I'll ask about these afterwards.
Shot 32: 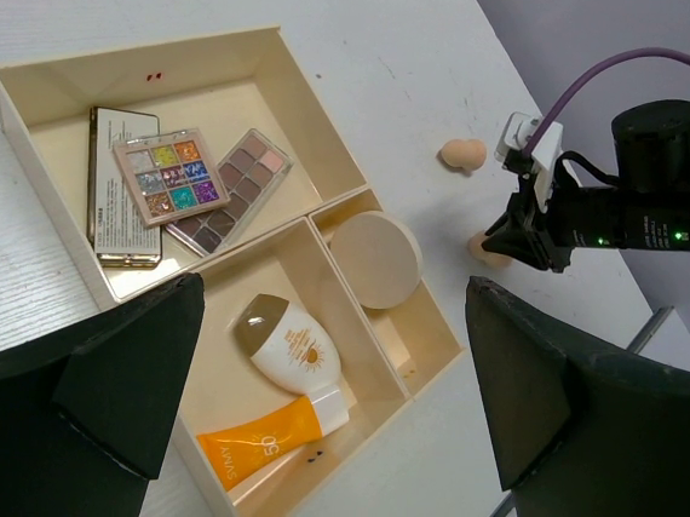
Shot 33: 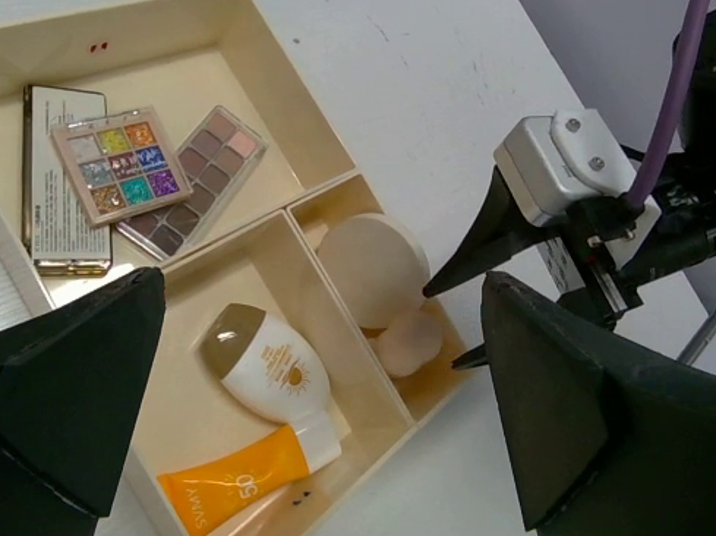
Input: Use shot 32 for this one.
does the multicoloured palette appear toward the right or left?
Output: left
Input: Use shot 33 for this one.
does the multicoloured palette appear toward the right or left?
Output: left
